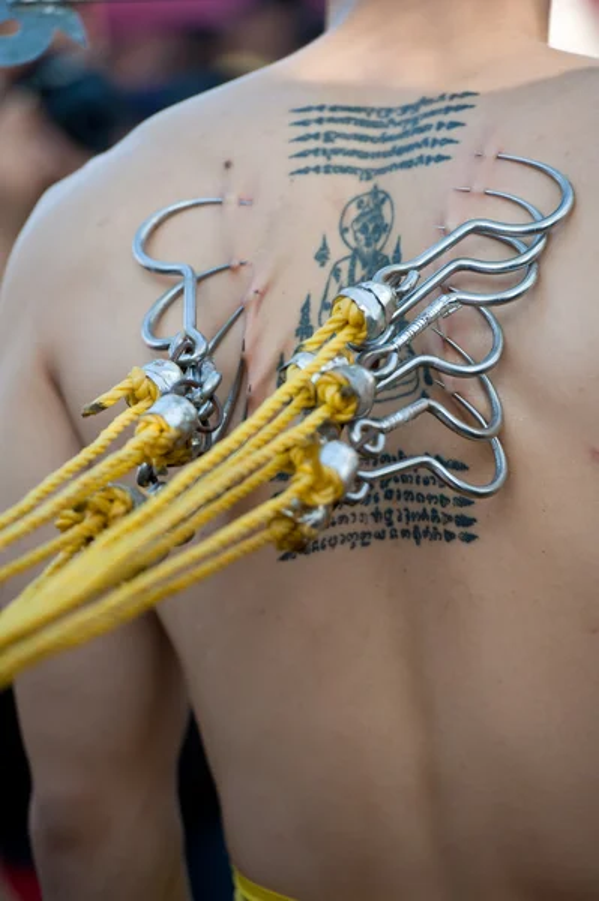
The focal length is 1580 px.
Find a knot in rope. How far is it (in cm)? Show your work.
Pixel: (95, 514)
Edges: (63, 532), (129, 494)
Span in the image = √((129 − 63)² + (532 − 494)²) = 76 px
Physical span ≈ 4.1 cm
Depth = focal length × physical span ÷ span in the image = 1580 × 4.1 ÷ 76 = 85.2 cm
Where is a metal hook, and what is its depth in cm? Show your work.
Pixel: (490, 226)
Edges: (374, 280), (571, 185)
Span in the image = √((571 − 374)² + (280 − 185)²) = 219 px
Physical span ≈ 12.2 cm
Depth = focal length × physical span ÷ span in the image = 1580 × 12.2 ÷ 219 = 88.0 cm
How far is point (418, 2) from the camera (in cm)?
100.1
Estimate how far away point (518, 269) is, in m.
0.88
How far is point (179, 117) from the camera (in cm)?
103.5
